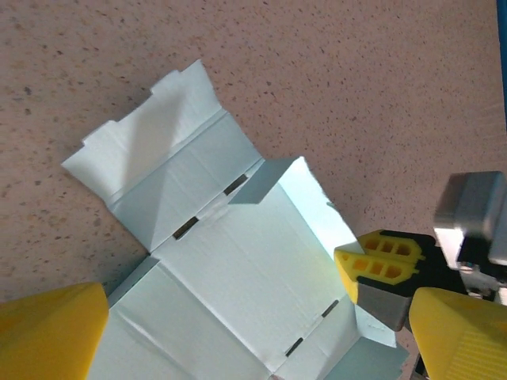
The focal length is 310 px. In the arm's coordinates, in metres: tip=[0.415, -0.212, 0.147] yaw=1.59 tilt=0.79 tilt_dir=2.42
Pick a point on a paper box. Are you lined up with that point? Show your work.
Paper box: at (236, 296)
Going straight down, the gripper lands at: (147, 253)
Offset right in the picture: about 0.064 m
Offset up in the picture: about -0.034 m
Picture right, in the arm's axes = (cos(yaw), sin(yaw)) = (cos(1.59), sin(1.59)) = (-0.019, 1.000)
Picture up, in the arm's axes = (-sin(yaw), cos(yaw)) = (-1.000, -0.019)
Move = offset right * picture right + offset up * picture up = 0.064 * (-0.019, 1.000) + (-0.034) * (-1.000, -0.019) = (0.033, 0.065) m
New position = tip + move = (0.415, -0.212) + (0.033, 0.065) = (0.448, -0.147) m
Distance to move = sqrt(0.033^2 + 0.065^2) = 0.073 m
Lined up (within 0.02 m)? 0.073 >= 0.02, so no
